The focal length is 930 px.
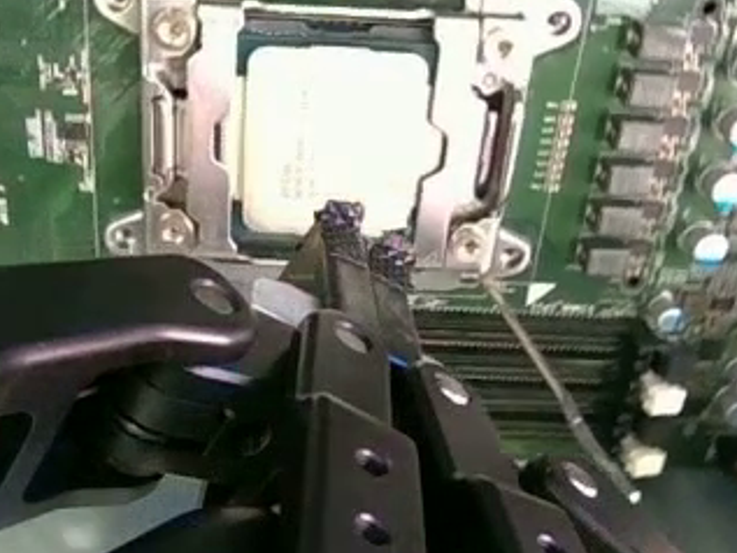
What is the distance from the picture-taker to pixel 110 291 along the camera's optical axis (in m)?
0.102

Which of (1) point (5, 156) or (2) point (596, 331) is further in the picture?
(2) point (596, 331)

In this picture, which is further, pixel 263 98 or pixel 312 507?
pixel 263 98

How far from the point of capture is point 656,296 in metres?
0.239

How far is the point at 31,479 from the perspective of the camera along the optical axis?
96 mm

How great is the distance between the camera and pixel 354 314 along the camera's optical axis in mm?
135

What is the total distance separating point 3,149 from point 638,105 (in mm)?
142

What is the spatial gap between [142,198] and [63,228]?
0.021 meters

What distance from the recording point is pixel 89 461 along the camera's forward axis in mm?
104

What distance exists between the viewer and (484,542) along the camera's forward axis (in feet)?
0.307

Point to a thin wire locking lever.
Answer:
(545, 368)

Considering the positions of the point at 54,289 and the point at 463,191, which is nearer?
the point at 54,289

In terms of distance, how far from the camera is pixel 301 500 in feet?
0.270

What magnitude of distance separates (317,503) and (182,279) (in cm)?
4.2

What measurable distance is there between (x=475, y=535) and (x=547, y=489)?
0.021 metres

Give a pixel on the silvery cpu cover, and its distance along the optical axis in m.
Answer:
[173,135], 0.203 m

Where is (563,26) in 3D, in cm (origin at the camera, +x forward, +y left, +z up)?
(20.6, -4.1, 5.3)

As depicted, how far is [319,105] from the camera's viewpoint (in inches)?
7.89

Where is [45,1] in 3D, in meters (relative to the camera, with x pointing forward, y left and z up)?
(0.193, 0.068, 0.058)
